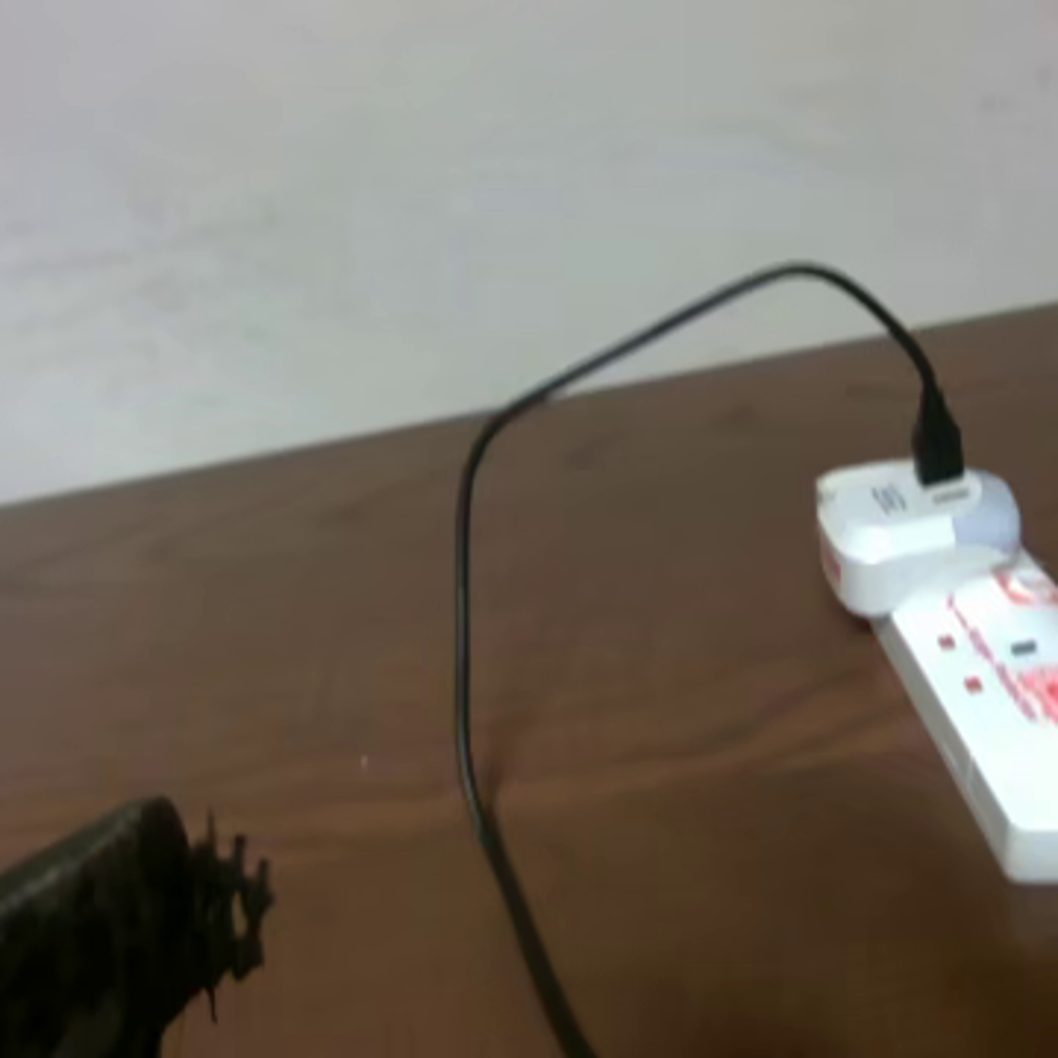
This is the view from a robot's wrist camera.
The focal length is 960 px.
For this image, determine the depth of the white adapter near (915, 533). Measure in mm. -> 335 mm.
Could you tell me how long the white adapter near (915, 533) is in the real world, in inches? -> I make the white adapter near (915, 533) about 3 in.
